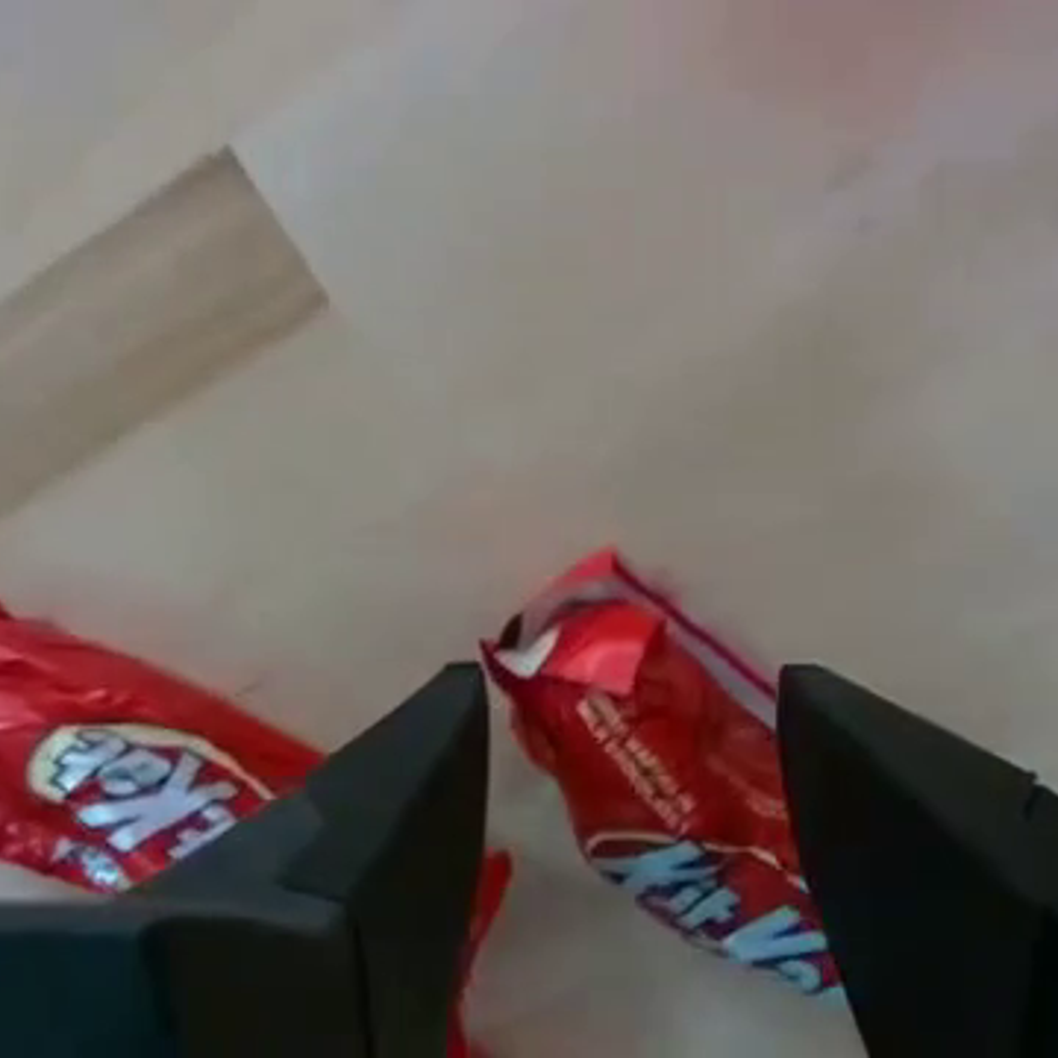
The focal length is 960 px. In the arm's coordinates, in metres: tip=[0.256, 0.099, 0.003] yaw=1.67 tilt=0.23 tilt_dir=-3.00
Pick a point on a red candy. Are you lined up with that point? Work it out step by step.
Red candy: pixel (642, 703)
Going straight down, the gripper lands at: (637, 704)
Offset right in the image ~ -0.001 m
Offset up in the image ~ 0.003 m
Image right, in the arm's axes = (cos(yaw), sin(yaw)) = (cos(1.67), sin(1.67)) = (-0.099, 0.995)
Image up, in the arm's axes = (-sin(yaw), cos(yaw)) = (-0.995, -0.099)
Move = offset right * image right + offset up * image up = -0.001 * (-0.099, 0.995) + 0.003 * (-0.995, -0.099) = (-0.003, -0.001) m
Target = tip + move = (0.256, 0.099) + (-0.003, -0.001) = (0.253, 0.098) m
Length of the move = sqrt((-0.003)**2 + (-0.001)**2) = 0.003 m
Lined up (within 0.02 m)? 0.003 < 0.02, so yes
